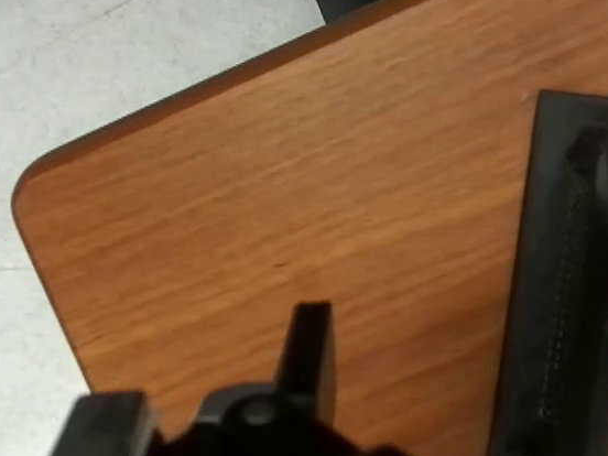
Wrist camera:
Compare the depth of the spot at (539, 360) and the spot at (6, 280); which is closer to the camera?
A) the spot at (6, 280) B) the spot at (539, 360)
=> B
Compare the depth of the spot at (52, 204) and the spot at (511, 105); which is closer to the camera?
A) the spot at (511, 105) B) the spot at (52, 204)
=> A
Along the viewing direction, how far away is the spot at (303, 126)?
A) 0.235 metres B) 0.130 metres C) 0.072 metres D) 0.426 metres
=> A
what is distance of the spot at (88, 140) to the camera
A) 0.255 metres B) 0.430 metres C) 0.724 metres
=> A
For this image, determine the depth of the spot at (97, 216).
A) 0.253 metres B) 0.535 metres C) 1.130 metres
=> A
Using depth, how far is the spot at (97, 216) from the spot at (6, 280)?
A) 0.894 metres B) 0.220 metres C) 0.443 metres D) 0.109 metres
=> A
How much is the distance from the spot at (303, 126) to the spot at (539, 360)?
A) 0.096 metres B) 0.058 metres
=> A
